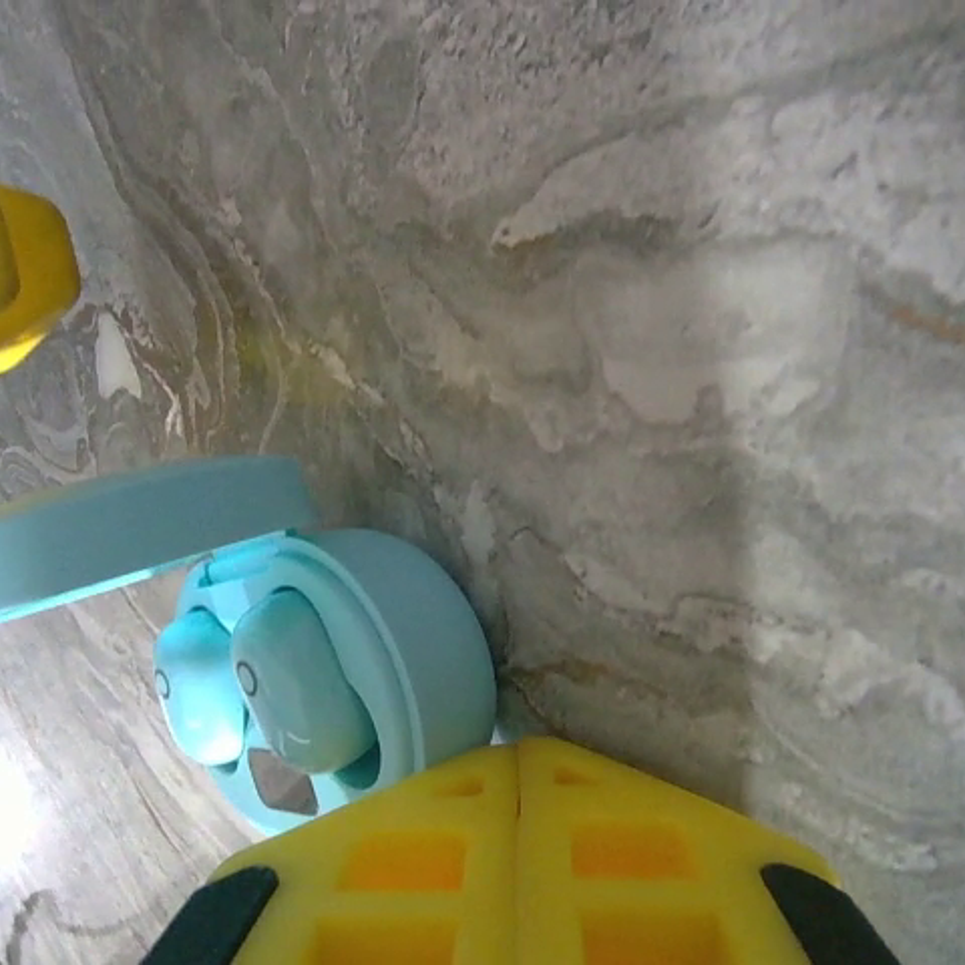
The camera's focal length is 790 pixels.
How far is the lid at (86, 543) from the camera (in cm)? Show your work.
True size ≈ 1.1 cm
Endpoints: (69, 486), (101, 592)
Size in the image = √((101 - 69)² + (592 - 486)²) = 111 px
Distance = focal length · true size / size in the image = 790 · 1.1 / 111 = 7.8 cm
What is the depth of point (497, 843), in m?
0.067
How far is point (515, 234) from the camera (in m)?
0.082
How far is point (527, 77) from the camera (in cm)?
7.8
